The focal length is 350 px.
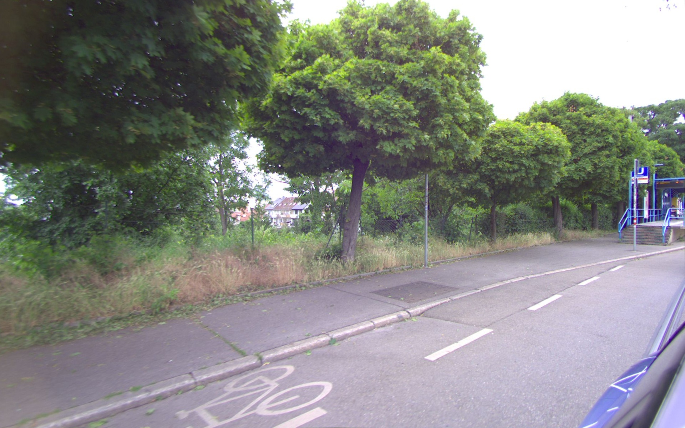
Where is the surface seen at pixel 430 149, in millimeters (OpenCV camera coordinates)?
(1834, -1162, 7057)

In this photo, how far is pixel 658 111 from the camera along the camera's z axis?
49.4 meters

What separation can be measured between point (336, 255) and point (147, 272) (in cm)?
444

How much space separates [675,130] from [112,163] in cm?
5886

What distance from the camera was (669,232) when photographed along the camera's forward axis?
708 inches

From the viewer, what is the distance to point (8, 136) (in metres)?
4.42

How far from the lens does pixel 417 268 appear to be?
30.4 ft

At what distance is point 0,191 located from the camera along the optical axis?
37.3ft

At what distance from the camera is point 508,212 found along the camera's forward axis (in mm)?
16553

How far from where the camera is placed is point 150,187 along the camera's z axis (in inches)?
529

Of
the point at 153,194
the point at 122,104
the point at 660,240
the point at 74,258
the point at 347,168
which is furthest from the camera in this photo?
the point at 660,240

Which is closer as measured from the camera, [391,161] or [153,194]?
[391,161]

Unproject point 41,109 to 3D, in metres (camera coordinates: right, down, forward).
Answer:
(-3.04, -1.00, 3.64)

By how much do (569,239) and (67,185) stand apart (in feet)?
72.1

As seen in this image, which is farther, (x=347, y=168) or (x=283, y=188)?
(x=283, y=188)

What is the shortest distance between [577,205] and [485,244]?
13.4m

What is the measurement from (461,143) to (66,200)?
1280cm

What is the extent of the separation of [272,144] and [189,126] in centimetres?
314

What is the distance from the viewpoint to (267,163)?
9.19 m

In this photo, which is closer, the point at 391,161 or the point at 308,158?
the point at 391,161

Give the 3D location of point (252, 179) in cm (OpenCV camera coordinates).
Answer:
(-529, -179, 2197)

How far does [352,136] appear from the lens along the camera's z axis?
6680 mm

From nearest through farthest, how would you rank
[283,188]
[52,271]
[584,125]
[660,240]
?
1. [52,271]
2. [584,125]
3. [660,240]
4. [283,188]
